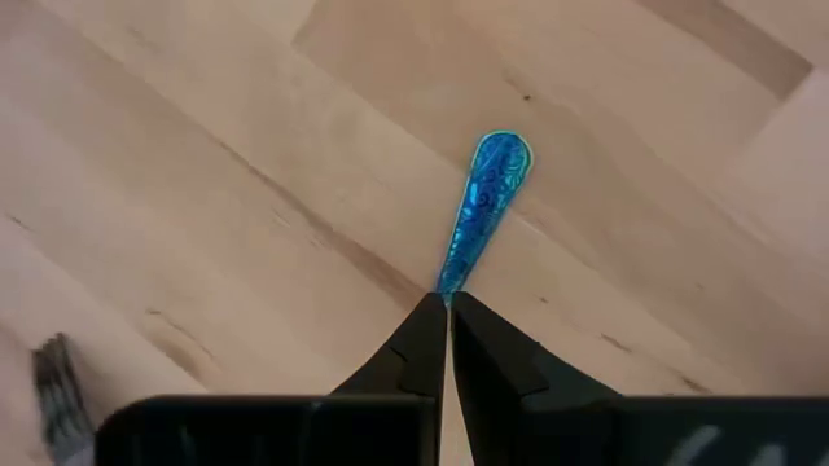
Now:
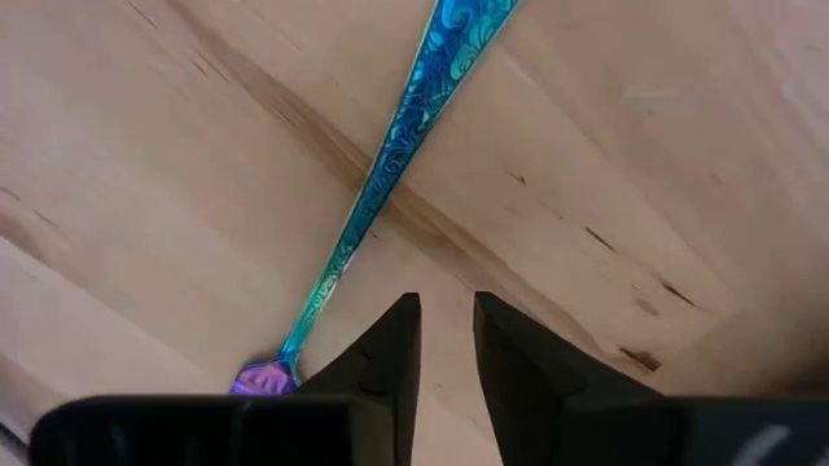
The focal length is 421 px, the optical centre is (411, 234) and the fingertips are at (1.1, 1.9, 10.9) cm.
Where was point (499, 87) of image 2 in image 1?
[517, 237]
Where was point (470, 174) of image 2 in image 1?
[505, 300]
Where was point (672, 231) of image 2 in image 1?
[677, 332]
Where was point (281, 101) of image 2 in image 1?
[366, 261]
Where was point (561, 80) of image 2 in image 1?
[562, 229]
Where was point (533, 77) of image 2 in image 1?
[540, 228]
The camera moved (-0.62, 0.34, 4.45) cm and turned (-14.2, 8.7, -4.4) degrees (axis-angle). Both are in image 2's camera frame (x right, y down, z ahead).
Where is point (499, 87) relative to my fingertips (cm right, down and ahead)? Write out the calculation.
Same point in image 1: (517, 237)
Lens distortion: small
Corrected for the turn = (517, 237) rotated by (14.2, -8.7, 4.4) degrees = (456, 138)
Disparity in y = 138 - 87 = 51 px
Pixels from centre = 138 - 234 = -96 px
Depth = (focal length × move down - pixels from centre × move ahead) / disparity = (421 × 0.34 - (-96) × 4.45) / 51 = (143.14 - (-427.2)) / 51 = 570.34 / 51 = 11.2 cm
Right of the camera = (x - centre x) × depth / focal length = (499 - 411) × 11.2 / 421 = 2.3 cm
Down from the camera = (y - centre y) × depth / focal length = (87 - 234) × 11.2 / 421 = -3.9 cm
Offset = (right, down, depth) - fingertips = (2.3, -3.9, 11.2) - (1.1, 1.9, 10.9) = (1.2, -5.8, 0.3) cm
Between the fingers? no
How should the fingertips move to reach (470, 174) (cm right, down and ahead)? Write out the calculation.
Same point in image 1: (505, 300)
Lens distortion: small
Corrected for the turn = (505, 300) rotated by (14.2, -8.7, 4.4) degrees = (438, 199)
Disparity in x = 438 - 470 = -32 px
Pixels from centre = 438 - 411 = 27 px
Depth = (focal length × move right - pixels from centre × move ahead) / disparity = (421 × (-0.62) - 27 × 4.45) / (-32) = (-261.02 - 120.15) / (-32) = -381.17 / (-32) = 11.9 cm
Right of the camera = (x - centre x) × depth / focal length = (470 - 411) × 11.9 / 421 = 1.7 cm
Down from the camera = (y - centre y) × depth / focal length = (174 - 234) × 11.9 / 421 = -1.7 cm
Offset = (right, down, depth) - fingertips = (1.7, -1.7, 11.9) - (1.1, 1.9, 10.9) = (0.6, -3.6, 1.0) cm
Between the fingers? no
